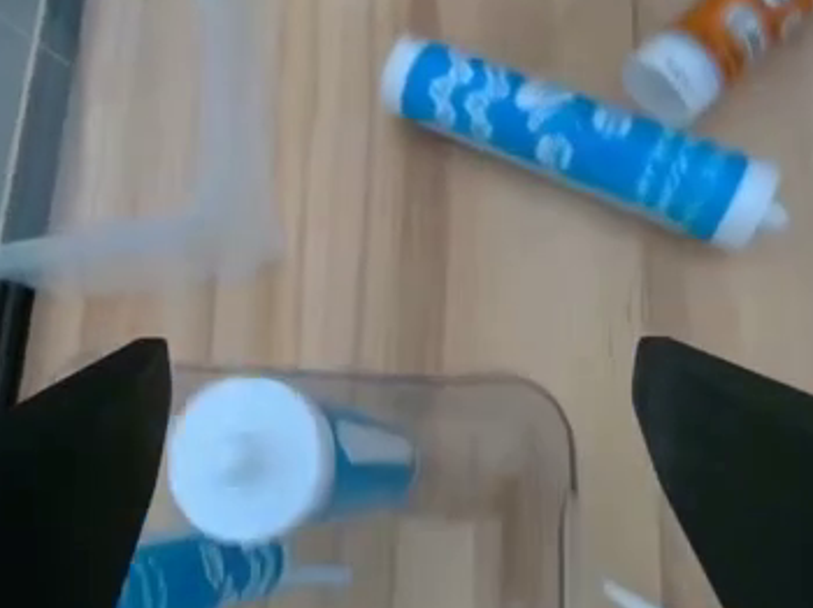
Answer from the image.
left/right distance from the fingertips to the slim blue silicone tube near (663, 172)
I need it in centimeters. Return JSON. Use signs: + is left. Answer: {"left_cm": -15.5}
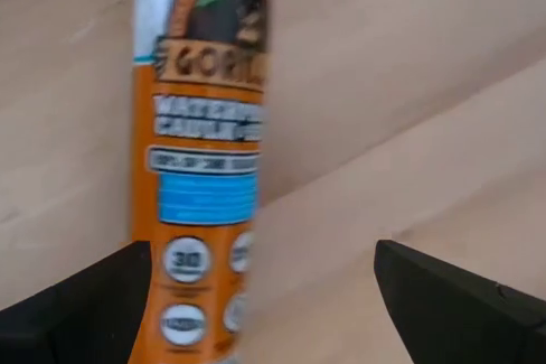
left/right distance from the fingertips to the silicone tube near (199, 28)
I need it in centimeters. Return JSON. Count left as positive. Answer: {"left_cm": 2.0}
